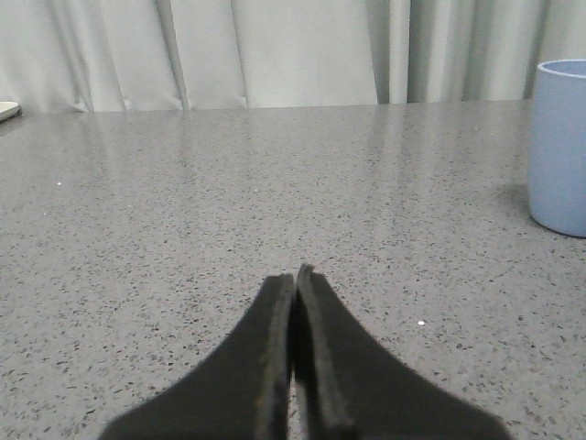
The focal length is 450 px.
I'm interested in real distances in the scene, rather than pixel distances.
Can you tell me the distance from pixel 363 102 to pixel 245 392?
64.2 cm

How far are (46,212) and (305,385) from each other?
1.122ft

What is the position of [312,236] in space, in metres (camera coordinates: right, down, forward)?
(0.013, 0.026, 0.312)

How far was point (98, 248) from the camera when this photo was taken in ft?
1.007

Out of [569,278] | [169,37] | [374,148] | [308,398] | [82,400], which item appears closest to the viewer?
[308,398]

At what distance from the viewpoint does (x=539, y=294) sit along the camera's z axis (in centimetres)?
24.6

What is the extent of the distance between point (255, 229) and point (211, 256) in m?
0.044

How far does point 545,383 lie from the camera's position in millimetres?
191

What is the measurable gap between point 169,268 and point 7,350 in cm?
9.3

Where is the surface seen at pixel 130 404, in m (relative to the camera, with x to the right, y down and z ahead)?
(-0.068, 0.085, 0.188)

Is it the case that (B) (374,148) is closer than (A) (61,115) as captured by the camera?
Yes

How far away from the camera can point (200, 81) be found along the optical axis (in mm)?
654

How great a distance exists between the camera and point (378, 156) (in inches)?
18.11

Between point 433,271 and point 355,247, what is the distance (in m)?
0.052

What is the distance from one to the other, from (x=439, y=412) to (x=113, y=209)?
0.346 m

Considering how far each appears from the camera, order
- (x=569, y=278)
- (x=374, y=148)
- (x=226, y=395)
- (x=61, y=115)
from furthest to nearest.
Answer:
(x=61, y=115), (x=374, y=148), (x=569, y=278), (x=226, y=395)

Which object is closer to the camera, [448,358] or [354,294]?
[448,358]

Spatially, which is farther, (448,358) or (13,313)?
(13,313)

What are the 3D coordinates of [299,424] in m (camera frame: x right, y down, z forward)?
(0.002, 0.091, 0.183)

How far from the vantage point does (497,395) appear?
0.611 ft

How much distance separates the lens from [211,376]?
70mm

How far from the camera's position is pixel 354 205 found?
0.356m

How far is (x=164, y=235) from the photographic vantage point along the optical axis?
0.321 meters
